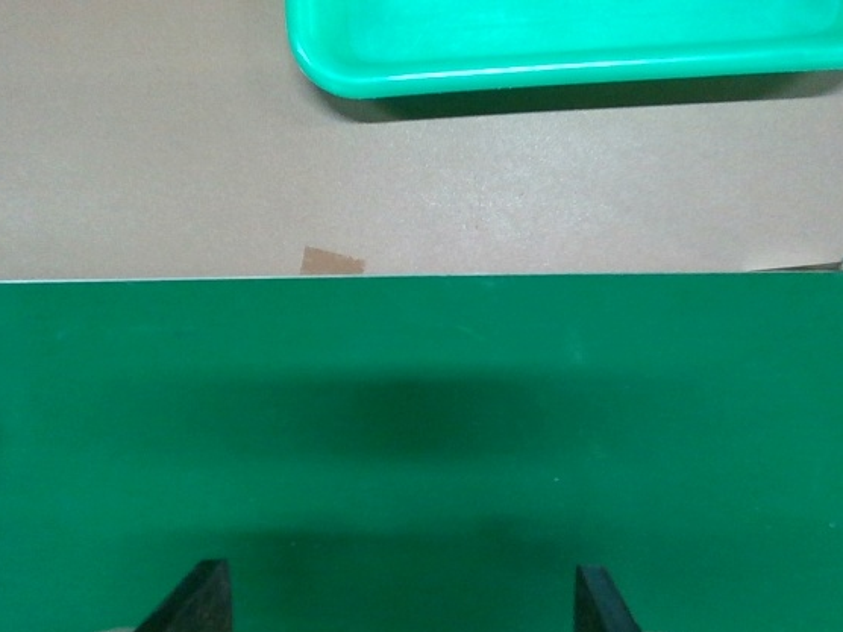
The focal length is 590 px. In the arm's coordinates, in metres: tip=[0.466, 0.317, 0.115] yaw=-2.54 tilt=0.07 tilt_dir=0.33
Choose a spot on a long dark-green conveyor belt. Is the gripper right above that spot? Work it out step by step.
Long dark-green conveyor belt: pixel (404, 453)
Where the gripper would land: (425, 517)
Error right in the image ≈ -0.008 m
Error up in the image ≈ 0.024 m
Image right, in the arm's axes = (cos(yaw), sin(yaw)) = (cos(-2.54), sin(-2.54)) = (-0.824, -0.566)
Image up, in the arm's axes = (-sin(yaw), cos(yaw)) = (0.566, -0.824)
Move = error right · image right + error up · image up = -0.008 · (-0.824, -0.566) + 0.024 · (0.566, -0.824) = (0.020, -0.015) m
Goal = tip + move = (0.466, 0.317) + (0.020, -0.015) = (0.486, 0.302) m
Length of the move = √(0.020² + (-0.015)²) = 0.025 m
Lined up (within 0.02 m)? 0.025 ≥ 0.02, so no
